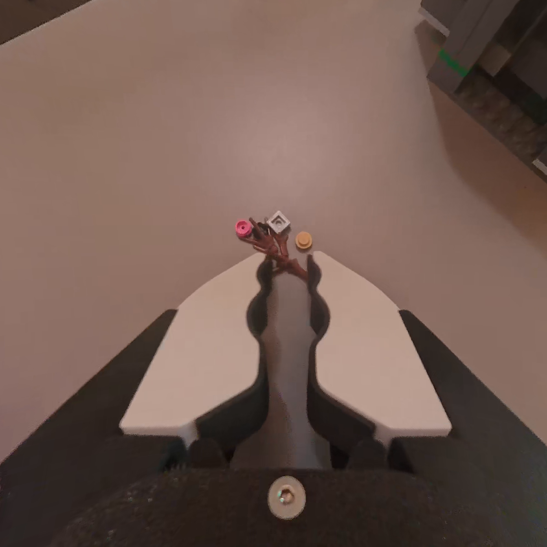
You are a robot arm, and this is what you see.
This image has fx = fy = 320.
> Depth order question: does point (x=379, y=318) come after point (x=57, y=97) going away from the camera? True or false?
False
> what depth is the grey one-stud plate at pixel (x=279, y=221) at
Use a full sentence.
The grey one-stud plate at pixel (x=279, y=221) lies at roughly 14.9 cm from the camera.
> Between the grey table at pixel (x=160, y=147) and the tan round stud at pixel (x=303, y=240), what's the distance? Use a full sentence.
Between the grey table at pixel (x=160, y=147) and the tan round stud at pixel (x=303, y=240), the distance is 8.4 cm.
